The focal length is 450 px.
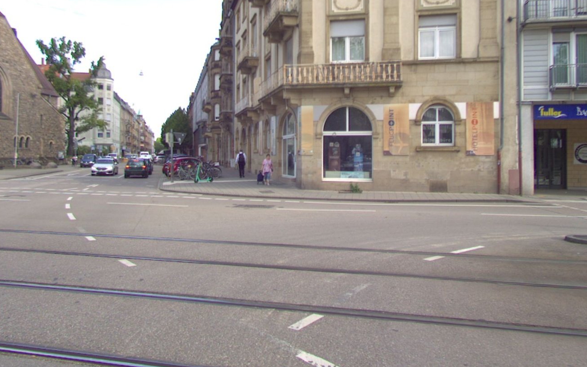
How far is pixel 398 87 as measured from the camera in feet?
63.3

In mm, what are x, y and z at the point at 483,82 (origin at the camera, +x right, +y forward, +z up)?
(8081, 19240, 4177)

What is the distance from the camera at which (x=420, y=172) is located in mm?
19875

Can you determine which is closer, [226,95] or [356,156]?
[356,156]

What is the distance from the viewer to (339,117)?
20.6 metres

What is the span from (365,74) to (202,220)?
10.9 metres

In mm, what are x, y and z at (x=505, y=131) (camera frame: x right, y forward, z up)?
(8868, 19202, 2131)

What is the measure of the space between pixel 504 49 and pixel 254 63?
16.7 m

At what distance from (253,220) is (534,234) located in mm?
6824

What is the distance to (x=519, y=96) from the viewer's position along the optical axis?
19278mm

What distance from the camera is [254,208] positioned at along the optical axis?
1654 cm

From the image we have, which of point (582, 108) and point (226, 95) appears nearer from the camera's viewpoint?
point (582, 108)

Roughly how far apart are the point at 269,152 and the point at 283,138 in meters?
2.45

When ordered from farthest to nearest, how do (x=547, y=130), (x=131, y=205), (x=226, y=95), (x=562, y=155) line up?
(x=226, y=95) → (x=562, y=155) → (x=547, y=130) → (x=131, y=205)

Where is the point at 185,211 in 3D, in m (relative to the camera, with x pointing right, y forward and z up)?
(-3.65, 15.25, -0.92)

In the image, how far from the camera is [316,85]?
2000 centimetres

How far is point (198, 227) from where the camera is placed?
10.9 metres

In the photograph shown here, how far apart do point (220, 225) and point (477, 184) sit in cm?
1274

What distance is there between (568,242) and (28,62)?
3135 inches

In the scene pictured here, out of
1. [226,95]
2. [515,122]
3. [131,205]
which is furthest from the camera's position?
[226,95]

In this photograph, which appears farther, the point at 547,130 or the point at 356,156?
the point at 547,130

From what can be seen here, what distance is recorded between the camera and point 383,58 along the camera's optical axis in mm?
19792

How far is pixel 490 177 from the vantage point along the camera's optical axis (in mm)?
19448
